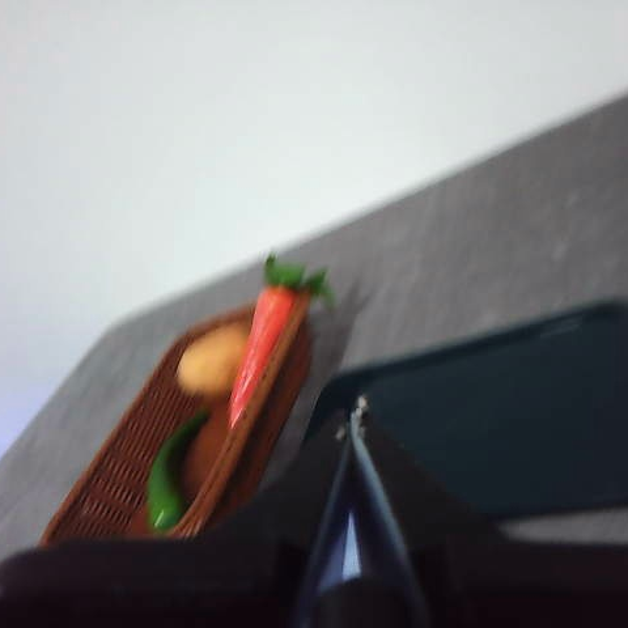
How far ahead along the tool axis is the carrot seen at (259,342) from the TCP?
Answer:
37.1 cm
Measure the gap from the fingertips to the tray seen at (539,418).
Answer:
27.1 cm
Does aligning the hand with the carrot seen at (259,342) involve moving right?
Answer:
Nope
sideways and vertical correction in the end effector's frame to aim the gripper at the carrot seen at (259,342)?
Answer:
8.2 cm to the left / 14.5 cm down
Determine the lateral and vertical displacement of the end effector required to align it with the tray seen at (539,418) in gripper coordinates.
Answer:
11.9 cm to the right / 12.5 cm down
